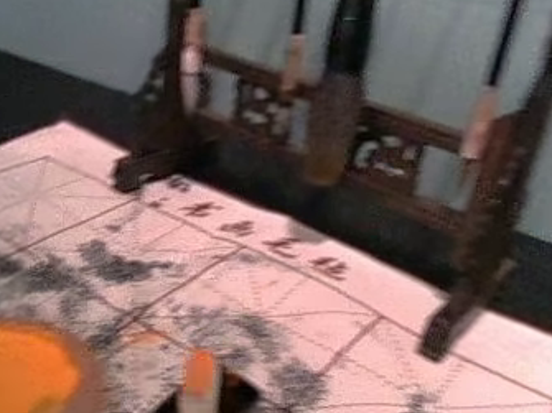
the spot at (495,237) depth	14in
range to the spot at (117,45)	26in
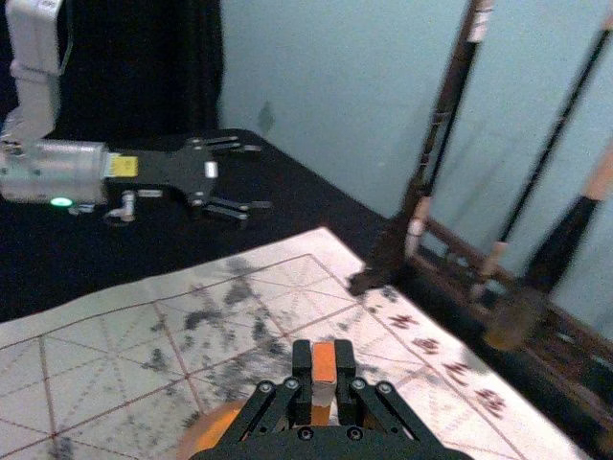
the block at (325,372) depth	6in
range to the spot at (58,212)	19in
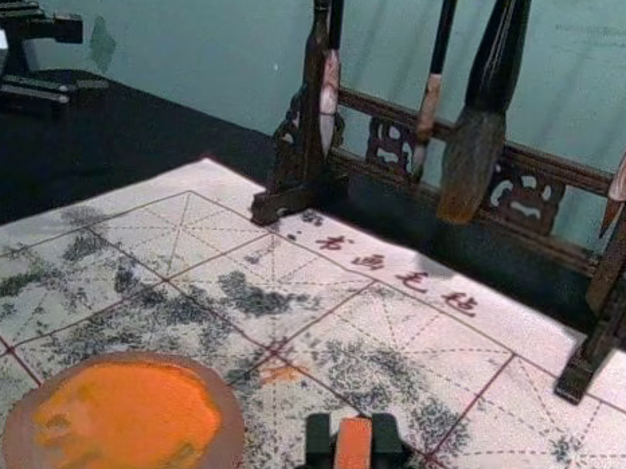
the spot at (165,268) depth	14in
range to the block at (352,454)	6in
